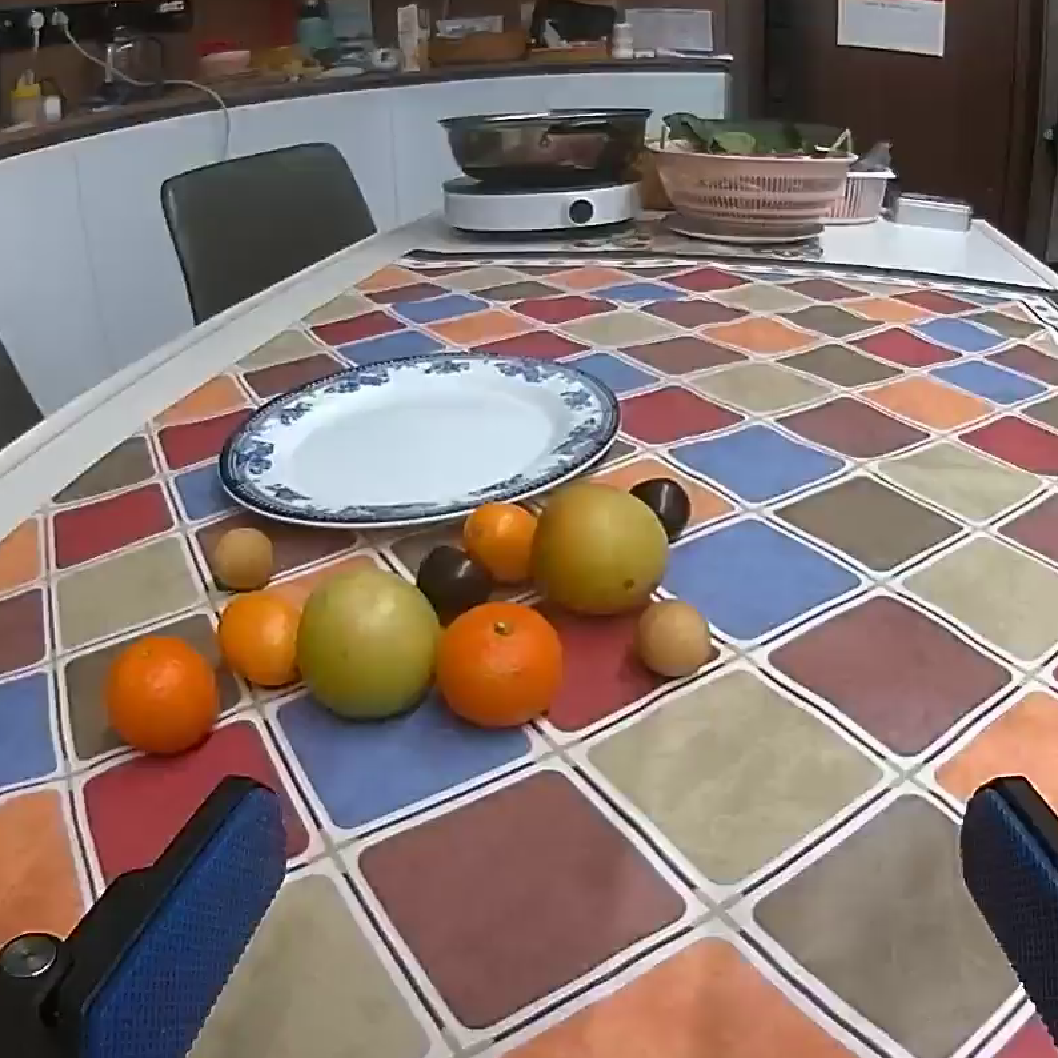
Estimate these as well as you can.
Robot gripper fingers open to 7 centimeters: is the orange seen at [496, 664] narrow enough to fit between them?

yep

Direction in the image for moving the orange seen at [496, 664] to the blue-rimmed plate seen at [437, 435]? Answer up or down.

up

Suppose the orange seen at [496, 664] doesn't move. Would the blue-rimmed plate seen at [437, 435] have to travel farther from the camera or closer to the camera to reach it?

closer

